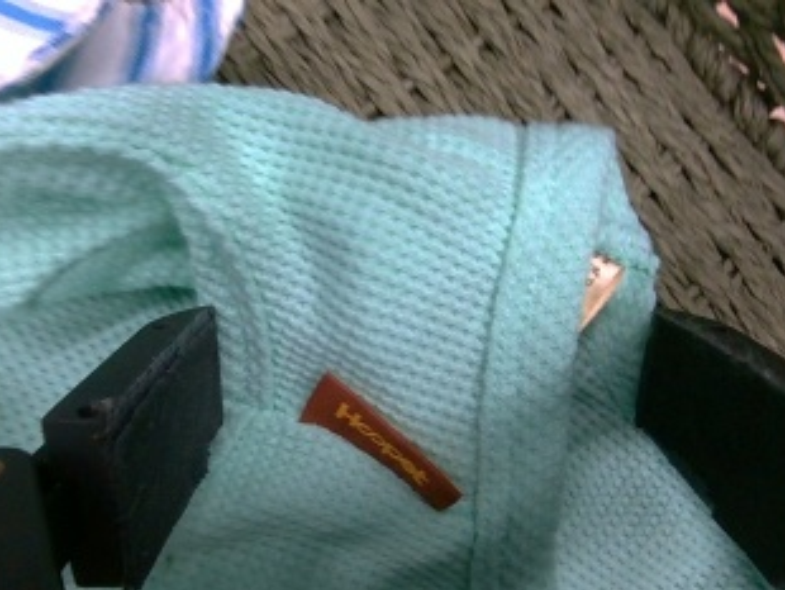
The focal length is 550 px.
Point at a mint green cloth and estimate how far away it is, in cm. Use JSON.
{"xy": [383, 244], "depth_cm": 9.5}
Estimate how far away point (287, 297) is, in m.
0.100
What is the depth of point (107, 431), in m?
0.062
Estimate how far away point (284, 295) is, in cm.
10.0
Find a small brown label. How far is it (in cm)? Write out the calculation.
Pixel: (340, 411)
Opposite edges: (314, 396), (449, 503)
Span in pixels = √((449 − 314)² + (503 − 396)²) = 172 px
True span ≈ 3.2 cm
Distance = focal length × true span / span in pixels = 550 × 3.2 / 172 = 10.2 cm
